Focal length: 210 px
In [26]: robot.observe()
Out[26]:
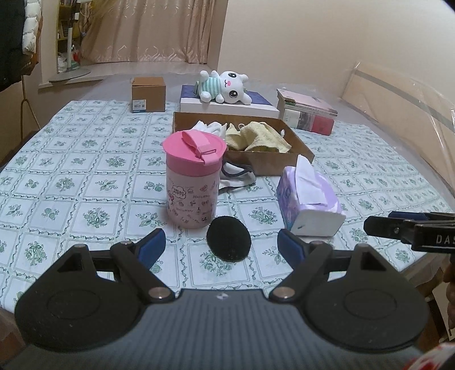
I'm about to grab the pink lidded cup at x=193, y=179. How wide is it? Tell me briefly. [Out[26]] Something like 8.0 cm.
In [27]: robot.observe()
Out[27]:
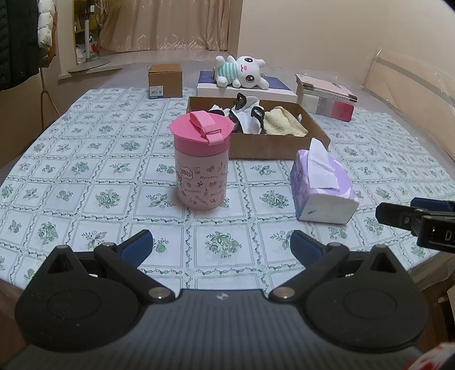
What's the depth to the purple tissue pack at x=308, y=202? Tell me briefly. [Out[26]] Depth: 33.0 cm.
